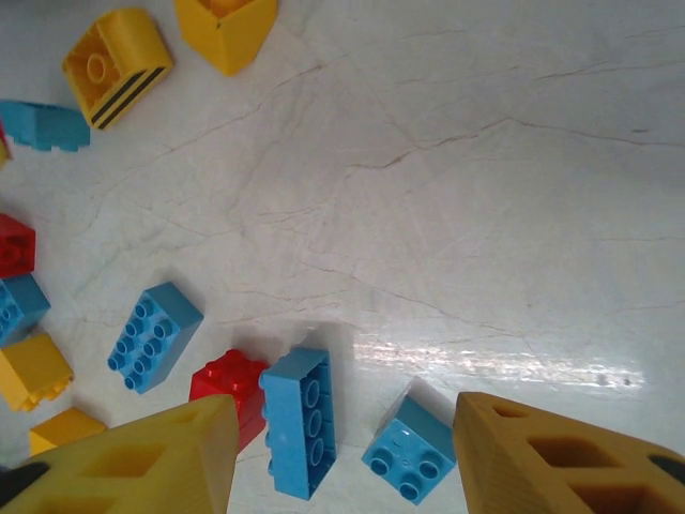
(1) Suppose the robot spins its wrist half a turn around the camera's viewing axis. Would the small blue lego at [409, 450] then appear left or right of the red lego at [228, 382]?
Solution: left
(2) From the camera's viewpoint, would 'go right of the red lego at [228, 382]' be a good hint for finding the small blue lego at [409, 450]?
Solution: yes
